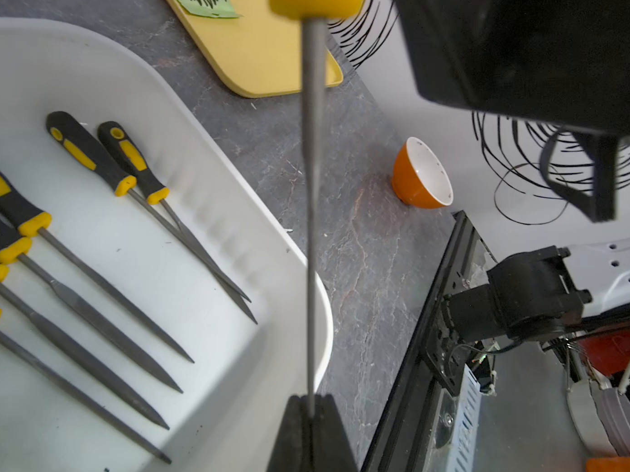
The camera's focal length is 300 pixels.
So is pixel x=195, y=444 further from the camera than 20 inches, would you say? No
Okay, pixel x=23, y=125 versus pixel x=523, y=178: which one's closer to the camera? Pixel x=23, y=125
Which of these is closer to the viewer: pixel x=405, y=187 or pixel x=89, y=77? Pixel x=89, y=77
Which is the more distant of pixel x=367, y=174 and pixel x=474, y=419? Pixel x=367, y=174
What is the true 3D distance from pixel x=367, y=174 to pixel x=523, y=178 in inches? ~13.9 inches
